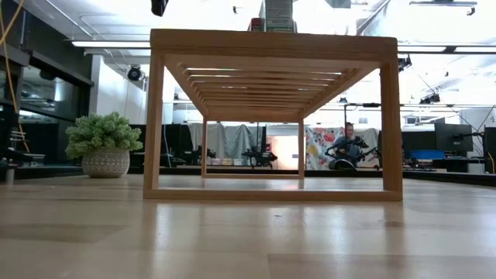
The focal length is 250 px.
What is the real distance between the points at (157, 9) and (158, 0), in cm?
2.0
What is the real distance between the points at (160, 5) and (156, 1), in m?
0.009
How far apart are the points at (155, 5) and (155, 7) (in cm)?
0.3
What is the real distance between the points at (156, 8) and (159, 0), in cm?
1.9
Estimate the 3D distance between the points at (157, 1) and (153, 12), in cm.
2.6
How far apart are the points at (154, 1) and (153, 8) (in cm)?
1.7
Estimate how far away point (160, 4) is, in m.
0.433
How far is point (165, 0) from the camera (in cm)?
46.5
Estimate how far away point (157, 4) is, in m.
0.433
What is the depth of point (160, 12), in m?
0.447
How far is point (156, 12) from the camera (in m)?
0.449
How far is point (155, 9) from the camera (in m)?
0.444
